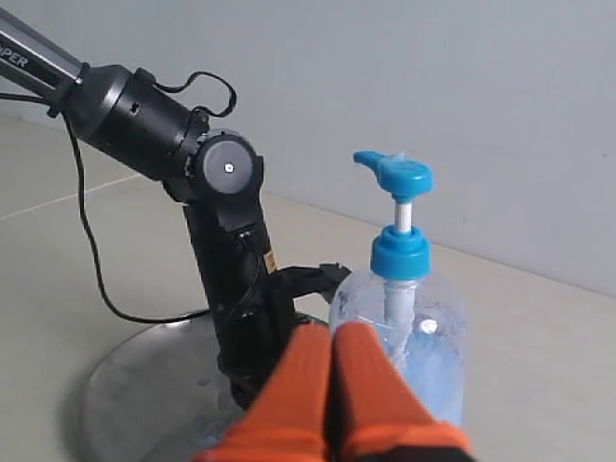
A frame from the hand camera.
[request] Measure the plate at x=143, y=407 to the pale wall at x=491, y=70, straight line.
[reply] 514 millimetres.
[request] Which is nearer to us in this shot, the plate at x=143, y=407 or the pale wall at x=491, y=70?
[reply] The plate.
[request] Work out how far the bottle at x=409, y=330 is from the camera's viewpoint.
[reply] 383 millimetres.
